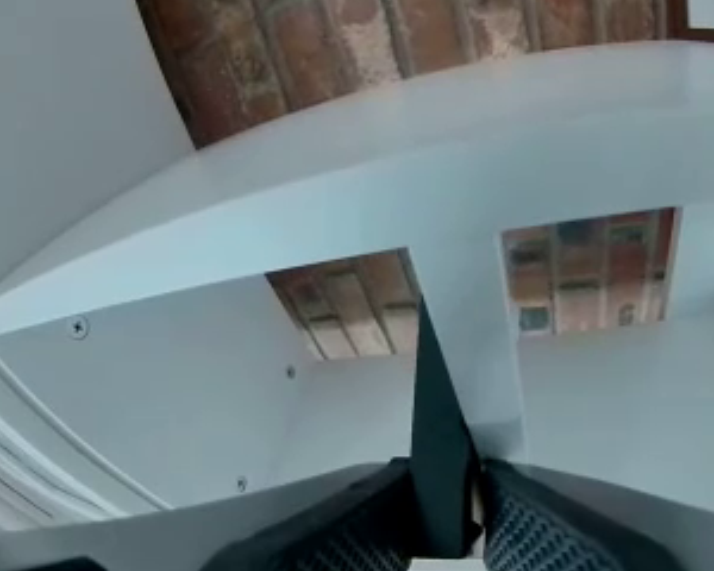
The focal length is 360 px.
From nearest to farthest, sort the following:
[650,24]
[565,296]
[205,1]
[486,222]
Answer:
[486,222] → [650,24] → [205,1] → [565,296]

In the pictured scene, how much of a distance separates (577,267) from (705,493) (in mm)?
269

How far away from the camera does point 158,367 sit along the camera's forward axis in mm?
244

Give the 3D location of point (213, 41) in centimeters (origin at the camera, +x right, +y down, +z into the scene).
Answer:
(-15.1, -23.6, 31.6)

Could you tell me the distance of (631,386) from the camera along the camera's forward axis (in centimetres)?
24.2

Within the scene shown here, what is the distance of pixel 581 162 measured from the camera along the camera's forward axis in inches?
1.53

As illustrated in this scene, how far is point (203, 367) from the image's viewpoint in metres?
0.28

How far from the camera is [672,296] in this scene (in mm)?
256

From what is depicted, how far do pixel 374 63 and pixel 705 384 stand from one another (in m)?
0.41

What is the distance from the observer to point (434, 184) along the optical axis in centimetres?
4.7

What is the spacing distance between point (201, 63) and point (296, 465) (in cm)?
40.4

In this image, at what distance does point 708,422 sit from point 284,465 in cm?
37.4

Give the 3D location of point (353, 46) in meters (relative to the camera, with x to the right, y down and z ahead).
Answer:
(-0.011, -0.212, 0.289)

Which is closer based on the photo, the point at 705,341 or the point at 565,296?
the point at 705,341

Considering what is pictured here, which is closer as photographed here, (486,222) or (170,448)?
(486,222)

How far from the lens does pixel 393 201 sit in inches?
1.97

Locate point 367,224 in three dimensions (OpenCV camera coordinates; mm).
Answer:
(1, -9, 53)

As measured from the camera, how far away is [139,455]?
0.21 m

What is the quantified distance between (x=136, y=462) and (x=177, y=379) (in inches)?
2.55

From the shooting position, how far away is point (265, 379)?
346 mm

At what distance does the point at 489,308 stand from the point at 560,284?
0.39m

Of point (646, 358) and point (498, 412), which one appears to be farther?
point (646, 358)

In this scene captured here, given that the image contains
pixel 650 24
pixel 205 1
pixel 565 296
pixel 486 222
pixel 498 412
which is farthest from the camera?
pixel 565 296
